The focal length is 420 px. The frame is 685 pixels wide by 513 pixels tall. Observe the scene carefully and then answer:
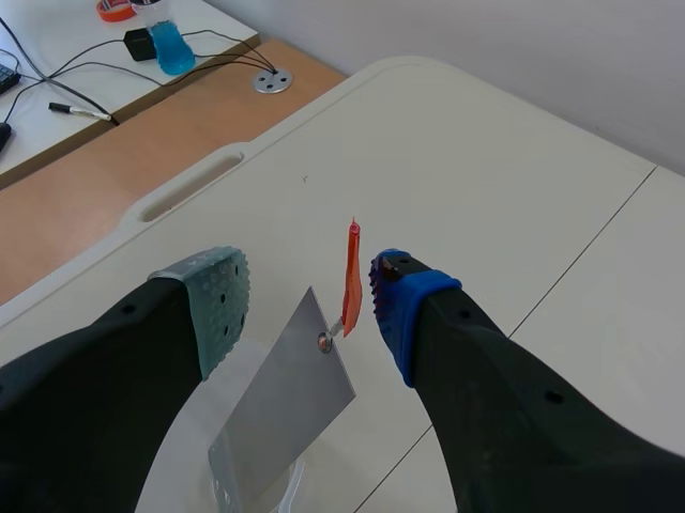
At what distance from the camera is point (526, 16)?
0.472 meters

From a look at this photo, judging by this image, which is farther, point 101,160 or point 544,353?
point 101,160

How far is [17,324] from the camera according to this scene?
29.3cm

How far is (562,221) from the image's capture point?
30.8 centimetres

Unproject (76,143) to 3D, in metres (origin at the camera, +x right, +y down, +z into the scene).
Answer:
(-0.485, -0.197, 0.737)

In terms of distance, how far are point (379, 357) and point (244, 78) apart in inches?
27.74

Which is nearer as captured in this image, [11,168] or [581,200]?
[581,200]

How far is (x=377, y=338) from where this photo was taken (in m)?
0.272

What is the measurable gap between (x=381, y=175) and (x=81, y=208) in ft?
1.761

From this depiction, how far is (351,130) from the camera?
0.377 m

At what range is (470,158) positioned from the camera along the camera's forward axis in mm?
349

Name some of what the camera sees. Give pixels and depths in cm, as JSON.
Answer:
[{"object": "plate", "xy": [284, 401], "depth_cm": 16.8}]

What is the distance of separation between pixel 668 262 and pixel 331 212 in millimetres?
241

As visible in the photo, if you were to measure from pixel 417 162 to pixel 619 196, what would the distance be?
15.6cm

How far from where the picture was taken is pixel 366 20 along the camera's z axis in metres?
0.657

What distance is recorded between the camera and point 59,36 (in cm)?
91.4

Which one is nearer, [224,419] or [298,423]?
[298,423]

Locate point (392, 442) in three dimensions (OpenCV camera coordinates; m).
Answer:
(0.025, 0.107, 0.237)
